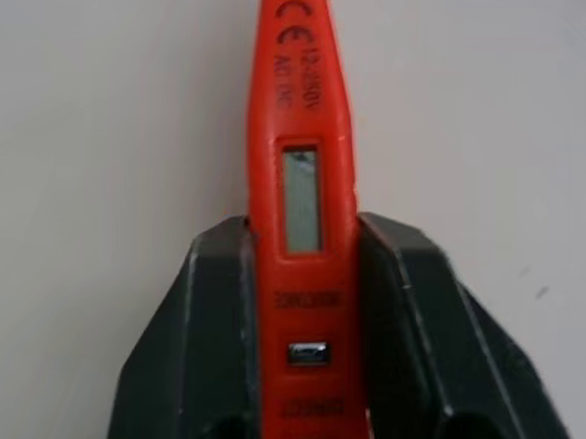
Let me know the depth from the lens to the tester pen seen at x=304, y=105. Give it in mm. 89
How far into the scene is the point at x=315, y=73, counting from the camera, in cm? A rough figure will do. 9
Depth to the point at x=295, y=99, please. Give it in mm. 90
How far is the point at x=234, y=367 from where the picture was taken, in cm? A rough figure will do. 6
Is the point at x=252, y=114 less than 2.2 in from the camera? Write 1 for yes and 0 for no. 0
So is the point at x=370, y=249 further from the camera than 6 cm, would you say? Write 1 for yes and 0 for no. 1
